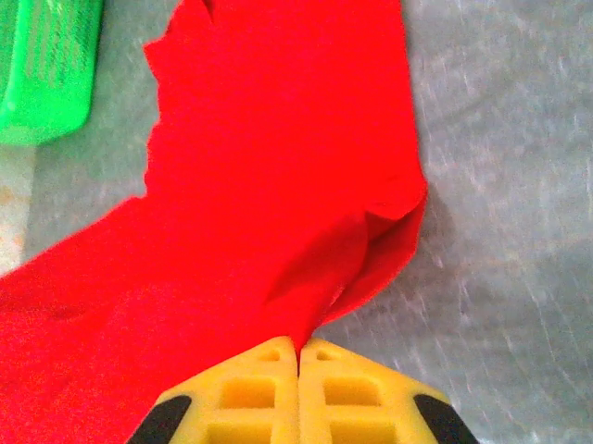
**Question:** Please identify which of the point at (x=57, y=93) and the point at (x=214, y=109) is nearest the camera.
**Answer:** The point at (x=214, y=109).

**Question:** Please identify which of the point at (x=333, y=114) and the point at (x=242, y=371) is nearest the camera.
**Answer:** The point at (x=242, y=371).

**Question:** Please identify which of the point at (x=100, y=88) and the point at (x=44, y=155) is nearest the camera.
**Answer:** The point at (x=100, y=88).

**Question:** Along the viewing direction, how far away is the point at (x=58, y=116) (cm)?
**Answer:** 45.4 cm.

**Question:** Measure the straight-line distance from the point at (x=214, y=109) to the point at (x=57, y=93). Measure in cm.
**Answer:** 26.9 cm.

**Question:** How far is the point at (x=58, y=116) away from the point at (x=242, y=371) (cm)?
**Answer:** 50.8 cm.

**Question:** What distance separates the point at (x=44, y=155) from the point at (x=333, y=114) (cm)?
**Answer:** 53.7 cm.

